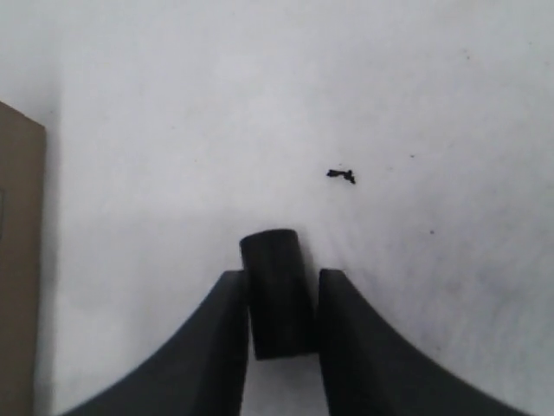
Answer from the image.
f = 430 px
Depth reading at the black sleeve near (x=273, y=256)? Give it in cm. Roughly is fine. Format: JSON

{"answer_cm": 11}

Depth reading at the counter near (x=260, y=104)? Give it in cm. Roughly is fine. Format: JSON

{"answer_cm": 15}

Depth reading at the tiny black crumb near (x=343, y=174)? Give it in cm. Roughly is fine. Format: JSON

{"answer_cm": 13}

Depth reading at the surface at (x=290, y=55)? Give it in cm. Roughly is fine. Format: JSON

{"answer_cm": 15}

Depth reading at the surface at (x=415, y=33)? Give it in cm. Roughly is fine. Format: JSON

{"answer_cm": 14}

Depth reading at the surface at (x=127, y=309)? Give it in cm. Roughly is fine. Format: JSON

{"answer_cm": 14}

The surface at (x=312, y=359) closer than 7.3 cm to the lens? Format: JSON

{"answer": false}

